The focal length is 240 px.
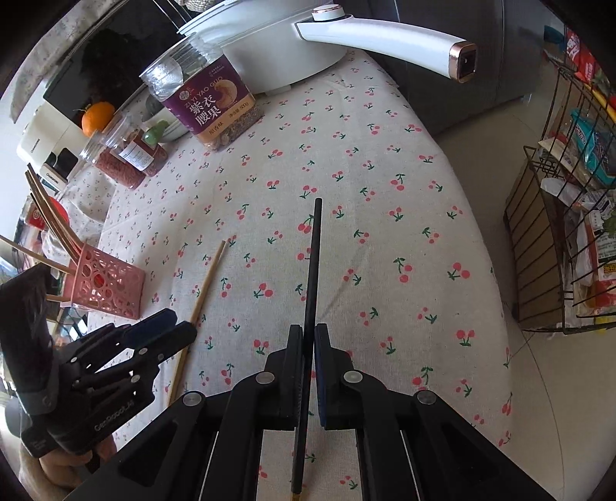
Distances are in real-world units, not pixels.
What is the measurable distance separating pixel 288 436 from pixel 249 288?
124 mm

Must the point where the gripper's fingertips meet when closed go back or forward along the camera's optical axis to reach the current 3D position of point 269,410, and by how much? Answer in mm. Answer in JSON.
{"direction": "back", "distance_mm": 63}

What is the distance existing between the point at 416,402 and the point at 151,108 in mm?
501

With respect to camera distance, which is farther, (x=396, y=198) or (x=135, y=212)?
(x=135, y=212)

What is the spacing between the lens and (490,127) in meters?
0.46

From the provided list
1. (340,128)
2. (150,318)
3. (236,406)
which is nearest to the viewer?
(236,406)

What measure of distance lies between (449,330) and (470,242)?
0.218ft

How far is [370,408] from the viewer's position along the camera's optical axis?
0.06 meters

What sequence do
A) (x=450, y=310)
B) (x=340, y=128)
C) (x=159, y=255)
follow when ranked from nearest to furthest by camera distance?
(x=450, y=310) → (x=340, y=128) → (x=159, y=255)

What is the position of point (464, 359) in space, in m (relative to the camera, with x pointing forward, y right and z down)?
(0.123, 0.101, 0.058)

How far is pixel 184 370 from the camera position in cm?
19.3

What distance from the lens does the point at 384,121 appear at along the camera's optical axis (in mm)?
205

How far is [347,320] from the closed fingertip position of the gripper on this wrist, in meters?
0.04

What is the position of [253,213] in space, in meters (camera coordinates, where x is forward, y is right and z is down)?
(0.221, -0.055, -0.056)

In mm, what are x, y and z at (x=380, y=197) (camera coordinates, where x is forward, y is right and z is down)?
(181, 58, -60)

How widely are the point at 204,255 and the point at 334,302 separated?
0.14 meters

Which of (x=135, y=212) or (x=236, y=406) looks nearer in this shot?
(x=236, y=406)

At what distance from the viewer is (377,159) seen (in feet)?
0.63

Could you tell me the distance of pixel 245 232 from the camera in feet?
0.71

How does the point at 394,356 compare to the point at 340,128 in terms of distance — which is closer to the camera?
the point at 394,356

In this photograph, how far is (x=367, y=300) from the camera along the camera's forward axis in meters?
0.16

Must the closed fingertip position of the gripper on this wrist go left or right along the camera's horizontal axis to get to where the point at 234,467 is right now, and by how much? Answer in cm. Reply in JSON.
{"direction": "left", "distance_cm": 1.9}

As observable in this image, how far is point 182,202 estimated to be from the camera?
0.885ft

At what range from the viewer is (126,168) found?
302mm

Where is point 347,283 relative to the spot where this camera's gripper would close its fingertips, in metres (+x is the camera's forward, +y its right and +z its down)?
(0.040, 0.026, -0.027)

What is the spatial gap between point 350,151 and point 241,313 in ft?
0.59

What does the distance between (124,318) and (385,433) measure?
0.34 meters
